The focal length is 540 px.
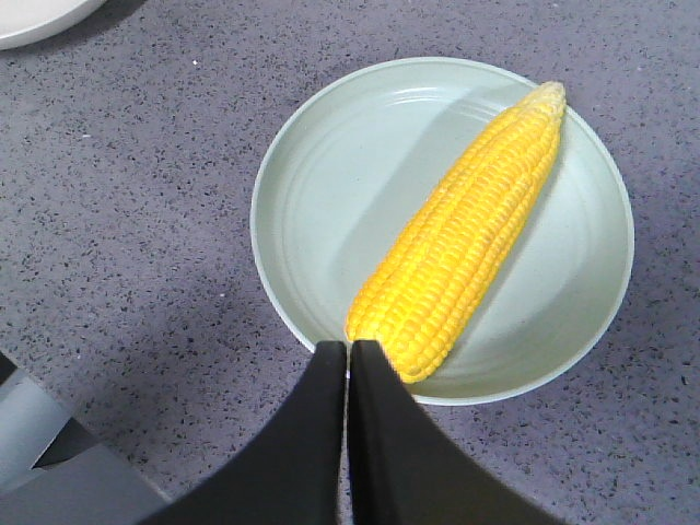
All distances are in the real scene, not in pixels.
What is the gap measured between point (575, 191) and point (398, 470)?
0.27 meters

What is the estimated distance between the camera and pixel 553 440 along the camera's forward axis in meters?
0.27

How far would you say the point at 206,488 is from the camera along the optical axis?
6.5cm

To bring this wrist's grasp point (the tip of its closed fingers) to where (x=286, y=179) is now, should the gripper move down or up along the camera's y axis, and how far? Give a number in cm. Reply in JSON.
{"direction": "up", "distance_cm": 6.5}

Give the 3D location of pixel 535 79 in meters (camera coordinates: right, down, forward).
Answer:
(0.117, -0.104, 0.346)

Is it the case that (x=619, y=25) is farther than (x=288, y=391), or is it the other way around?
(x=619, y=25)

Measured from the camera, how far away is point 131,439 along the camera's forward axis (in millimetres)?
268

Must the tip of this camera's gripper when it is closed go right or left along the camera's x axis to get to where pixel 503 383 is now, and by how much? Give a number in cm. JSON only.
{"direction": "right", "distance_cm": 7.1}

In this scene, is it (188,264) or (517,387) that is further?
(188,264)

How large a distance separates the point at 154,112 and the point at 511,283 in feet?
0.78

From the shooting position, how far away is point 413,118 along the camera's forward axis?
12.78 inches

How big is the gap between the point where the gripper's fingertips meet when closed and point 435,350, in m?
0.13

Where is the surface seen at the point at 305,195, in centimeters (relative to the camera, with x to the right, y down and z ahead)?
(-2.6, -2.7, 30.5)

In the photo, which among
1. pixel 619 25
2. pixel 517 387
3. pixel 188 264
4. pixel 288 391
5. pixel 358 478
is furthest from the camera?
pixel 619 25

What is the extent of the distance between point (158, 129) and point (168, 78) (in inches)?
1.53

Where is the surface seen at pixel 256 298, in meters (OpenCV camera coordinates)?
(-0.052, 0.030, 0.294)

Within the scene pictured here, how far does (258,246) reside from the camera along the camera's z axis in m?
0.28

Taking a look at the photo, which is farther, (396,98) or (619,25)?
(619,25)

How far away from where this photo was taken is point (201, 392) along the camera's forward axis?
0.28 meters

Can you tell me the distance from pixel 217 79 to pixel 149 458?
22.8 cm

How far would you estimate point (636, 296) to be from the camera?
0.29 m

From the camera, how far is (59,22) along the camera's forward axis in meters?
0.34

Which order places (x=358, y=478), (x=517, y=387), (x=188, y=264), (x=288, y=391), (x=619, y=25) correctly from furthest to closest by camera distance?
(x=619, y=25) → (x=188, y=264) → (x=288, y=391) → (x=517, y=387) → (x=358, y=478)

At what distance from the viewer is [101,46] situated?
360 mm

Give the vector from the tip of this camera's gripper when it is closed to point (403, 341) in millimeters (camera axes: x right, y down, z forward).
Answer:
(23, 14, 118)

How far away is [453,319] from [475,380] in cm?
3.6

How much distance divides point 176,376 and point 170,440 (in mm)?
31
